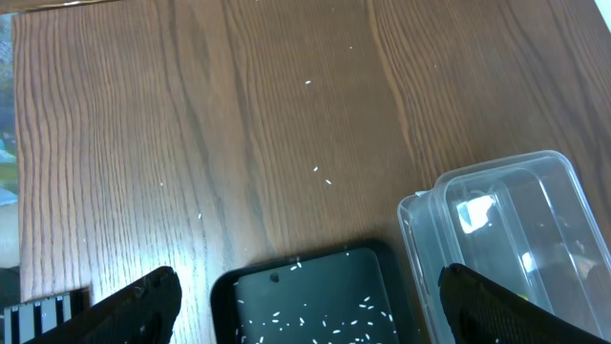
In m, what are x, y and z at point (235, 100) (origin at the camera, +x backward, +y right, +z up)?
(-0.373, -0.088, 0.087)

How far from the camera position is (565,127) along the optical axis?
0.398 metres

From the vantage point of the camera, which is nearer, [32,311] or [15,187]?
[32,311]

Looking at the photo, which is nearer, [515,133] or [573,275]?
[573,275]

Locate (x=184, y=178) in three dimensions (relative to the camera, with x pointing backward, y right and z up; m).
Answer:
(-0.348, -0.139, -0.006)

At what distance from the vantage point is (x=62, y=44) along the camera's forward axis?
0.373 metres

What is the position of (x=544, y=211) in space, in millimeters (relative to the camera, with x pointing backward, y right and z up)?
(-304, 234, -38)

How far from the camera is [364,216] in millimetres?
353

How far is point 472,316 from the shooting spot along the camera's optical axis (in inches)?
3.14

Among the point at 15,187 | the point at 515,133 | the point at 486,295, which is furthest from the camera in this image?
the point at 515,133

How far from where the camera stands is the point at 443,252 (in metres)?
0.268

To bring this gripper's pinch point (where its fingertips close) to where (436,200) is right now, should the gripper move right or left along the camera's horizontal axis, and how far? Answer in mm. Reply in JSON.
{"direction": "right", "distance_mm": 110}

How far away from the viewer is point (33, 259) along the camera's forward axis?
0.317 metres

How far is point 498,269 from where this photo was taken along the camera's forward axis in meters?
0.346

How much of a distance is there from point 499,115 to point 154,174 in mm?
429

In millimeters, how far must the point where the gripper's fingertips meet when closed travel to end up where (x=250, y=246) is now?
254

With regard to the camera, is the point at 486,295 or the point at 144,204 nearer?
the point at 486,295

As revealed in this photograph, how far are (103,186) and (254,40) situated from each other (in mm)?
248

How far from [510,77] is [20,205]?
0.602 metres

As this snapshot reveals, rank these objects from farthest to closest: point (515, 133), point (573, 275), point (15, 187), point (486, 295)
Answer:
1. point (515, 133)
2. point (15, 187)
3. point (573, 275)
4. point (486, 295)

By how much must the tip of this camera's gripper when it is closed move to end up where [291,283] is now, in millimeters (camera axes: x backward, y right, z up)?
(-236, -17, -84)

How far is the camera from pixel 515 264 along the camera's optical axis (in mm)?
348

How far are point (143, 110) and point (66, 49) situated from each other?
127 millimetres

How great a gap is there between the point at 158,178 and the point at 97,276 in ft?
0.385

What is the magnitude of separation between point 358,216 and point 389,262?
0.197 ft

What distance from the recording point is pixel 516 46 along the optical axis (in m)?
0.421

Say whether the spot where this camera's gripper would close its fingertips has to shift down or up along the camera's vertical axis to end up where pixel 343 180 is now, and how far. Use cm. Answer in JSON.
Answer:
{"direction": "up", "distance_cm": 2.5}
